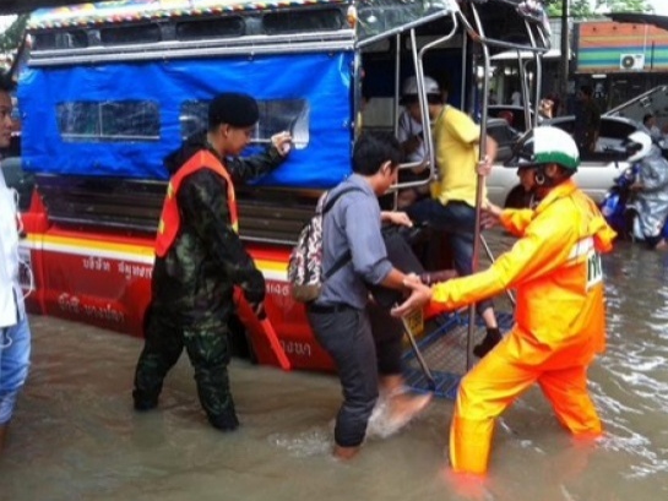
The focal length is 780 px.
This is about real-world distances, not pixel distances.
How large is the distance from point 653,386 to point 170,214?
3.32 meters

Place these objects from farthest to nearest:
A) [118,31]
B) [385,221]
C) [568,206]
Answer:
[118,31], [385,221], [568,206]

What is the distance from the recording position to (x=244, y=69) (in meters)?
4.84

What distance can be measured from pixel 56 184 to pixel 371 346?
3.29 meters

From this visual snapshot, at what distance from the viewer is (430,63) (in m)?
6.19

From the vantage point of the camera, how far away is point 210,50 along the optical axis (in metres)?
4.92

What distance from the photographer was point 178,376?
526 centimetres

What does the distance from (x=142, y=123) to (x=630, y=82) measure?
21436 mm

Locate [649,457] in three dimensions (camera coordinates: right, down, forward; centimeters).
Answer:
(166, 109, 407)

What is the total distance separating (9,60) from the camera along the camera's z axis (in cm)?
729

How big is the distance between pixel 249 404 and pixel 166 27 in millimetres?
2498

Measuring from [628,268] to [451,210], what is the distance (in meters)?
4.21

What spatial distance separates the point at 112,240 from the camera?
5621 millimetres

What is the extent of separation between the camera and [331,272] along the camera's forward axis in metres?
3.81

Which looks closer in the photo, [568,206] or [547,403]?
[568,206]

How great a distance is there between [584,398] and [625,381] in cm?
124

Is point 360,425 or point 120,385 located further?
point 120,385

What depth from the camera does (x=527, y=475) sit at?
3856mm

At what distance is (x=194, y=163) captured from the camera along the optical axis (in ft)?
12.9

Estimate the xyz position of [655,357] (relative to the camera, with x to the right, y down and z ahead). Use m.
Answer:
(2.37, 0.79, 5.71)

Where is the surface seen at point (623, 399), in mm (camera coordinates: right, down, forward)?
(1827, 945, 4880)

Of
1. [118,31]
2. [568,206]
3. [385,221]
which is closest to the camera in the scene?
[568,206]

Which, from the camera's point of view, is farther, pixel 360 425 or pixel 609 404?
pixel 609 404
